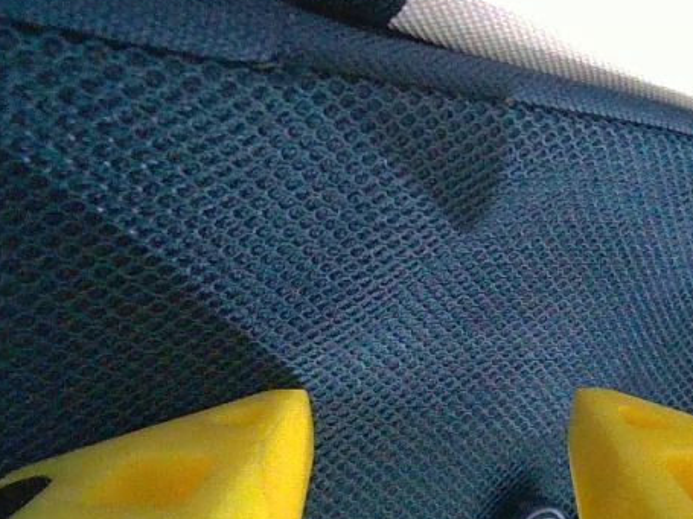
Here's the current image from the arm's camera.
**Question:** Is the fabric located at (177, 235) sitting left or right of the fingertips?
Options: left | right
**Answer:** left

